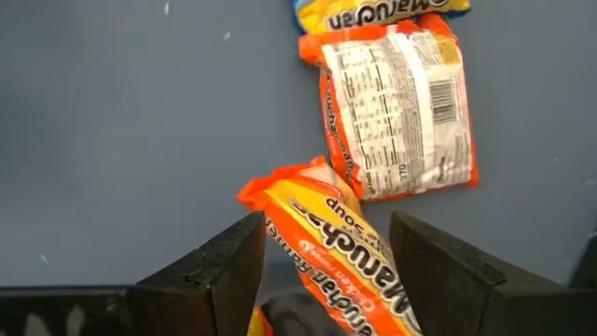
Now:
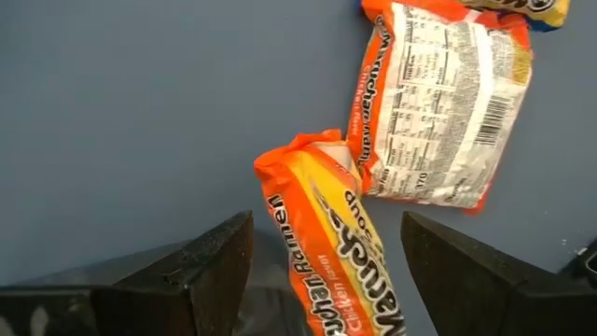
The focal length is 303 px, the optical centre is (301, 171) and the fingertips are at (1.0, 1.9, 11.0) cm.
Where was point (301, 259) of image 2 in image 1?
[299, 260]
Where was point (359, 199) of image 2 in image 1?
[344, 203]
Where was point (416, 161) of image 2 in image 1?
[389, 157]
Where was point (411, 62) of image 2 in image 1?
[351, 82]
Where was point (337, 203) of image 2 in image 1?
[318, 208]
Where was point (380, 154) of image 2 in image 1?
[359, 162]
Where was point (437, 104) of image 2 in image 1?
[386, 105]
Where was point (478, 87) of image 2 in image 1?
[414, 80]
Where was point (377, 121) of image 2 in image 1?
[345, 137]
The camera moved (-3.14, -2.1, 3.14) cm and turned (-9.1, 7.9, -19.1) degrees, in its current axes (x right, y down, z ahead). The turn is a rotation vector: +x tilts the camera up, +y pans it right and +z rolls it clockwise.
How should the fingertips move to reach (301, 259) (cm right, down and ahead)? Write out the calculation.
Same point in image 1: (299, 260)
Lens distortion: small
Without the rotation = (299, 260) rotated by (9.1, -7.9, 19.1) degrees = (237, 199)
Parallax in x = 237 − 301 = -64 px
Pixels from centre = 237 − 301 = -64 px
Depth = (focal length × move right − pixels from centre × move ahead) / parallax = (303 × (-3.14) − (-64) × 3.14) / (-64) = (-951.42 − (-200.96)) / (-64) = -750.46 / (-64) = 11.7 cm
Right of the camera = (x − centre x) × depth / focal length = (301 − 301) × 11.7 / 303 = 0.0 cm
Down from the camera = (y − centre y) × depth / focal length = (259 − 171) × 11.7 / 303 = 3.4 cm
From the fingertips = (right, down, depth) − fingertips = (0.0, 3.4, 11.7) − (1.0, 1.9, 11.0) = (-1.0, 1.5, 0.7) cm
If I closed now, would that point be between the fingertips? maybe
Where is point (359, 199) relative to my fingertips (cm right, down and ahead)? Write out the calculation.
Same point in image 1: (344, 203)
Lens distortion: small
Without the rotation = (344, 203) rotated by (9.1, -7.9, 19.1) degrees = (298, 161)
Parallax in x = 298 − 359 = -61 px
Pixels from centre = 298 − 301 = -3 px
Depth = (focal length × move right − pixels from centre × move ahead) / parallax = (303 × (-3.14) − (-3) × 3.14) / (-61) = (-951.42 − (-9.42)) / (-61) = -942 / (-61) = 15.4 cm
Right of the camera = (x − centre x) × depth / focal length = (359 − 301) × 15.4 / 303 = 2.9 cm
Down from the camera = (y − centre y) × depth / focal length = (199 − 171) × 15.4 / 303 = 1.4 cm
From the fingertips = (right, down, depth) − fingertips = (2.9, 1.4, 15.4) − (1.0, 1.9, 11.0) = (1.9, -0.5, 4.4) cm
If I closed now, would that point be between the fingertips? no
